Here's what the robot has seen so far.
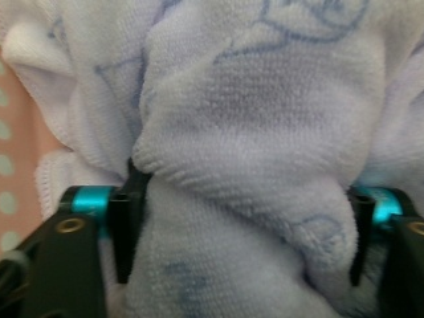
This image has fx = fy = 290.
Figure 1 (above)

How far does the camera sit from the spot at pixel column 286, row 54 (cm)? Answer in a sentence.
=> In camera coordinates, the spot at pixel column 286, row 54 has a depth of 6.5 centimeters.
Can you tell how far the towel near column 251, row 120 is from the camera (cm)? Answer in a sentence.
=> By my estimate, the towel near column 251, row 120 is 6.8 centimeters from the camera.
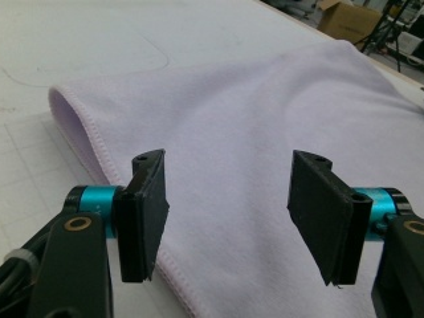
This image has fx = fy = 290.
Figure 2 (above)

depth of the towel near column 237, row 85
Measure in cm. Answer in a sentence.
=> The estimated depth of the towel near column 237, row 85 from the camera is 26.8 centimeters.
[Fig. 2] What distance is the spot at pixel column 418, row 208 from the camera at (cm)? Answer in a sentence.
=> The spot at pixel column 418, row 208 has a depth from the camera of 21.8 centimeters.
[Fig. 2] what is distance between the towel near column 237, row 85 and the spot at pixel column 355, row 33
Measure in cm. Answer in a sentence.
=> The towel near column 237, row 85 and the spot at pixel column 355, row 33 sit about 276.0 centimeters from each other.
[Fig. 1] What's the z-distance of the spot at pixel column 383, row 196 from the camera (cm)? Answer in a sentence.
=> The distance from the camera to the spot at pixel column 383, row 196 is 8.3 centimeters.
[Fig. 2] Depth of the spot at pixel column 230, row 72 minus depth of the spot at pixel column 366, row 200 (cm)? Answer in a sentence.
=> The difference in camera distance, the spot at pixel column 230, row 72 minus the spot at pixel column 366, row 200, is 19.7 centimeters.
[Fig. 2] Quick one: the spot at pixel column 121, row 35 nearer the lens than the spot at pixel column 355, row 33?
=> Yes
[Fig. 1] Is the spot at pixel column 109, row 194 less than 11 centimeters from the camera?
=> Yes
